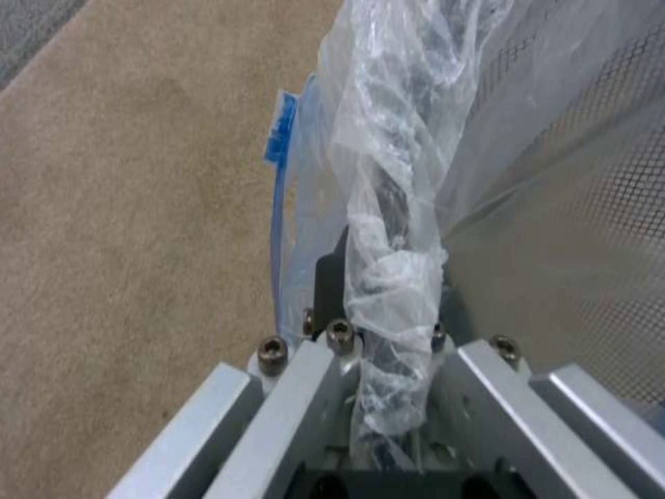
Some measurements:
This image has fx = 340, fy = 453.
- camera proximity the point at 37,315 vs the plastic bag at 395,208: The plastic bag at 395,208
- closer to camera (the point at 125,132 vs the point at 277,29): The point at 125,132
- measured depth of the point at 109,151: 46.7 cm
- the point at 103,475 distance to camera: 34.5 cm
